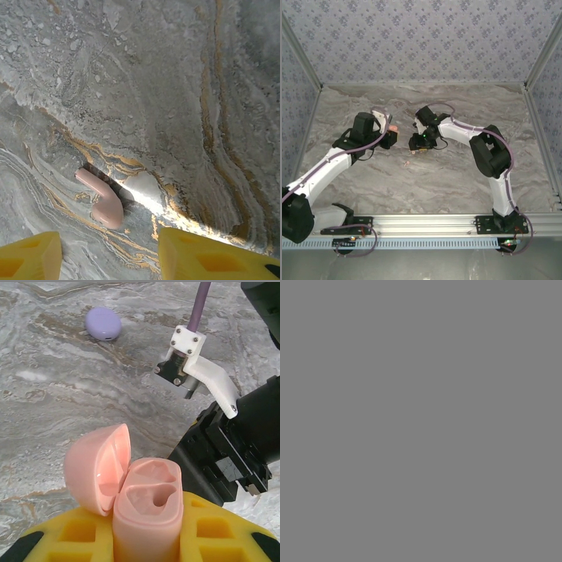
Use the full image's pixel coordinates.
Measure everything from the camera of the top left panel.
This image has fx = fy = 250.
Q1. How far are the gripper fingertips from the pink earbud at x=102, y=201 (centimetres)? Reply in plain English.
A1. Distance from the fingertips to the pink earbud at x=102, y=201: 2.8 centimetres.

